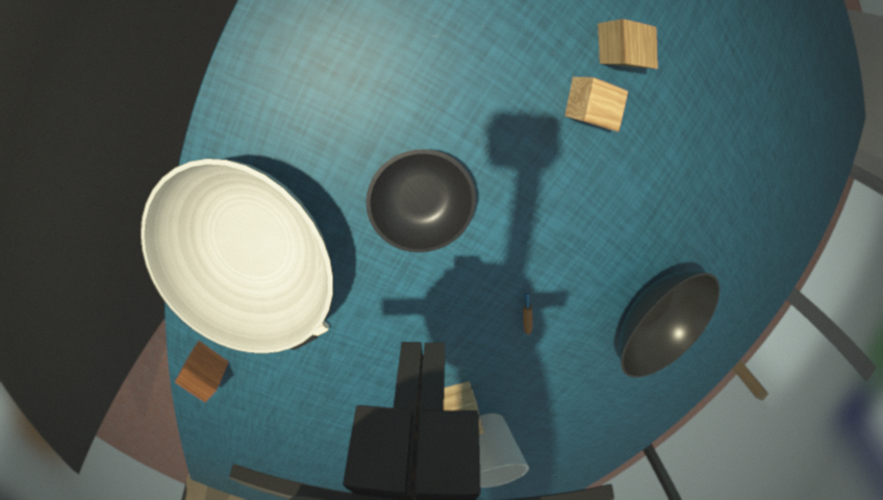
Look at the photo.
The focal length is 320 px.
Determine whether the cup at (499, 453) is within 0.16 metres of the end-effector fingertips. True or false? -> False
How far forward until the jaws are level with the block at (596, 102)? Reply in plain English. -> To be level with the block at (596, 102), the gripper must still advance 5.8 inches.
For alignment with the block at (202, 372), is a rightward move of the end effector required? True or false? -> False
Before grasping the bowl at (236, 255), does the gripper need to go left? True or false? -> True
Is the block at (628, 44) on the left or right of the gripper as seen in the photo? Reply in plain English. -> The lateral correction needed for the block at (628, 44) is to the right.
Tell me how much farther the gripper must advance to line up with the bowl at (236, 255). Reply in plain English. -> The fingertips would come level with the bowl at (236, 255) after a forward move of 4.3 inches.
